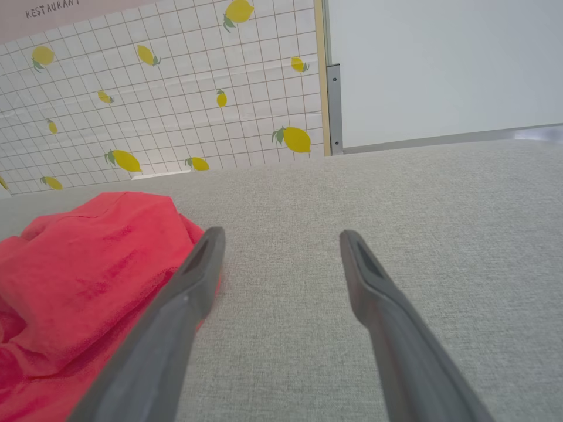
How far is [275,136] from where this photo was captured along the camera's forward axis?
89.0 centimetres

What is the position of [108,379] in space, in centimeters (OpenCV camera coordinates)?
(-3.3, 3.2, 5.3)

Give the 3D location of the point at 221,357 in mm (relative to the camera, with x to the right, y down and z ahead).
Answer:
(-36, 90, 176)

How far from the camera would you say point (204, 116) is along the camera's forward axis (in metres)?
0.868

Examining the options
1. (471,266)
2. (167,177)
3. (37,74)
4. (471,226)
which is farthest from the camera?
(37,74)

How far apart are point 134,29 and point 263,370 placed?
895 mm

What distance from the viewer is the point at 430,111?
99.3 cm

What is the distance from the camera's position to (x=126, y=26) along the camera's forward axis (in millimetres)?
735

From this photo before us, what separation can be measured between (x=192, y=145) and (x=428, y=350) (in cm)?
94.9

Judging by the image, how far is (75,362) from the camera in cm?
17.4

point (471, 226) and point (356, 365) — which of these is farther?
point (471, 226)

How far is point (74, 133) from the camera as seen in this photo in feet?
3.010

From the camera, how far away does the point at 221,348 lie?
181mm

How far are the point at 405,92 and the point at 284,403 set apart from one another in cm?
103.6

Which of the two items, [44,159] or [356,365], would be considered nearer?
[356,365]

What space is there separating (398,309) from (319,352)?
0.114 m

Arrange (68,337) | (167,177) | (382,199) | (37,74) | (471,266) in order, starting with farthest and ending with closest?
1. (37,74)
2. (167,177)
3. (382,199)
4. (471,266)
5. (68,337)

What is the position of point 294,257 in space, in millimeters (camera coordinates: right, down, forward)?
(11, 37, 237)

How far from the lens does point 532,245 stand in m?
0.220

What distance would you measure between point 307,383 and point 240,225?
15.8 centimetres

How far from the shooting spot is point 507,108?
97.4cm

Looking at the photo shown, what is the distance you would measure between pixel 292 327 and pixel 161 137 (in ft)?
2.893

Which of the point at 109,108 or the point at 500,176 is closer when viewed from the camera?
the point at 500,176
